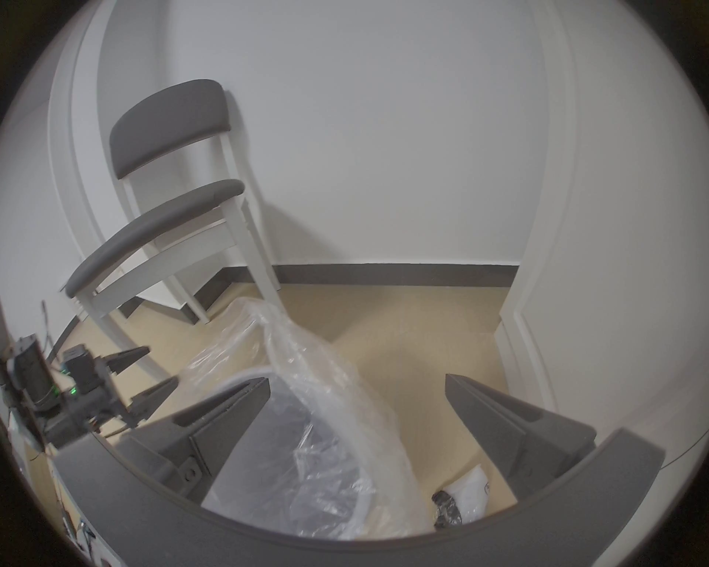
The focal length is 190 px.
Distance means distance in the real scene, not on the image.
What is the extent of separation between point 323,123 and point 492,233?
55.9cm

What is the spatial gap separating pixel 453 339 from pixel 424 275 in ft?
0.766

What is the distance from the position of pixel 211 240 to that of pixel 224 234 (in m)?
0.021

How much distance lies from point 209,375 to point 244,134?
0.734 m

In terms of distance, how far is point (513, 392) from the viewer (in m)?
0.304

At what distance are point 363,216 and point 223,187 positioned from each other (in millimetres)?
393

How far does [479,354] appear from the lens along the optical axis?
41.8cm

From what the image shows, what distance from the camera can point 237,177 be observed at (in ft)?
1.557

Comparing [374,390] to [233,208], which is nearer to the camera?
[233,208]

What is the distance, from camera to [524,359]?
0.890 feet

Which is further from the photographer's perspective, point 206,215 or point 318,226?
point 318,226

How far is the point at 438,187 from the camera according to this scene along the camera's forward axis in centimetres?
44.8

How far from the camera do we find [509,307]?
13.84 inches

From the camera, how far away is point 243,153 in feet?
1.543

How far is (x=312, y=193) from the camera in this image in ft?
1.728

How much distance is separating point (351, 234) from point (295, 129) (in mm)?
345

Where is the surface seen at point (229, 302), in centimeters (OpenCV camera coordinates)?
(-54.6, 8.2, 73.8)

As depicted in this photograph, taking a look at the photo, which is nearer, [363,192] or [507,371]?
[507,371]

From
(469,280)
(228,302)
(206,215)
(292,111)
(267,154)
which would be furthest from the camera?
(228,302)

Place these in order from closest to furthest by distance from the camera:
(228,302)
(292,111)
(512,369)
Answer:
(512,369) < (292,111) < (228,302)

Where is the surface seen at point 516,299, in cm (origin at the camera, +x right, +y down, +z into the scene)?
(33.6, 3.3, 32.4)

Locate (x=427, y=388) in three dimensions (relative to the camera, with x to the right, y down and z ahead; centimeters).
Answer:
(16.5, 23.6, 38.3)

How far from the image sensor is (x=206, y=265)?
704 millimetres
